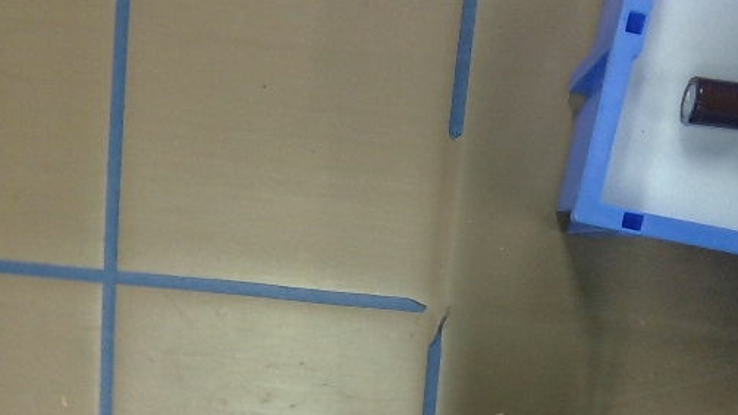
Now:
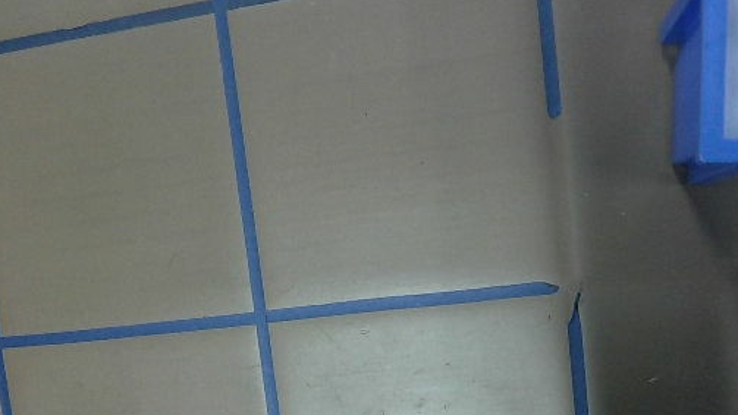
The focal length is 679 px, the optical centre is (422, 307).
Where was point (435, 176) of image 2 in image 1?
[324, 169]
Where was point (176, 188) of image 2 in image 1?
[39, 120]
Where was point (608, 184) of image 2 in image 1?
[494, 215]
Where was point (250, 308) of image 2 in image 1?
[99, 264]
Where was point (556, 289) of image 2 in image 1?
[424, 309]
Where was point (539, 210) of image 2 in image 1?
[422, 226]
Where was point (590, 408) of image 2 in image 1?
out of view
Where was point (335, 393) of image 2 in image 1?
[177, 373]
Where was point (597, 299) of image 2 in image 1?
[462, 326]
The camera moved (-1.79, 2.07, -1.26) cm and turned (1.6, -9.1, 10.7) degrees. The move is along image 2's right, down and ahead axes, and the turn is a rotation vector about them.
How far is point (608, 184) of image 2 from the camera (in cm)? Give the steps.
Match in image 1: (494, 215)
Lens distortion: small
With the camera's turn undone = (494, 215) rotated by (-1.6, 9.1, -10.7) degrees = (587, 210)
Disparity in y = 210 - 184 = 26 px
Pixels from centre = 210 - 307 = -97 px
Depth = (focal length · move down - pixels from centre · move ahead) / disparity = (679 · 2.07 - (-97) · (-1.26)) / 26 = (1405.53 - 122.22) / 26 = 1283.31 / 26 = 49.4 cm
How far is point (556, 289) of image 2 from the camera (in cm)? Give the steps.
Match in image 1: (424, 309)
Lens distortion: small
With the camera's turn undone = (424, 309) rotated by (-1.6, 9.1, -10.7) degrees = (534, 317)
Disparity in y = 317 - 289 = 28 px
Pixels from centre = 317 - 307 = 10 px
Depth = (focal length · move down - pixels from centre · move ahead) / disparity = (679 · 2.07 - 10 · (-1.26)) / 28 = (1405.53 - (-12.6)) / 28 = 1418.13 / 28 = 50.6 cm
